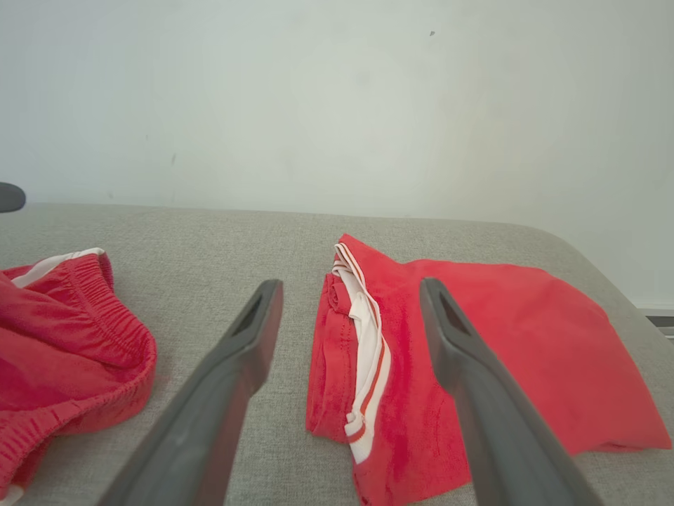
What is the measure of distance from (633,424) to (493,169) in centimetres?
43.5

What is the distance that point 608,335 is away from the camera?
21.7cm

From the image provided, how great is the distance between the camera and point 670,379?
0.242 metres

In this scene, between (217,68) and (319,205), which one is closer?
(217,68)

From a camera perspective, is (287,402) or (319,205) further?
(319,205)

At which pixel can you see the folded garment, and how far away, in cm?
(510,330), 21.8 cm

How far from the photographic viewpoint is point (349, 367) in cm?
20.7

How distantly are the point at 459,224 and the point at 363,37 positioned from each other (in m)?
0.274

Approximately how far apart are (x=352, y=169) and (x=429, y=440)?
17.18 inches

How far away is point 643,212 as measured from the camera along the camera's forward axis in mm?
578

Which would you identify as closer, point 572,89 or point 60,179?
point 572,89

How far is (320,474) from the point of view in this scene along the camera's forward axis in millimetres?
174

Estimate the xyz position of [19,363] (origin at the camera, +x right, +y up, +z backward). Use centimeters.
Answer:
(-15.4, -5.4, -17.1)

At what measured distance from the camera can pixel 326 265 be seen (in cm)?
31.3

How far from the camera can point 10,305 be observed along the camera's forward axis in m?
0.187

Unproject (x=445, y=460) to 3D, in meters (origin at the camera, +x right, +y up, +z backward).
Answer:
(0.054, -0.104, -0.169)

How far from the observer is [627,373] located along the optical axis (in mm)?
200

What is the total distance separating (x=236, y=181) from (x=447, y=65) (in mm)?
356
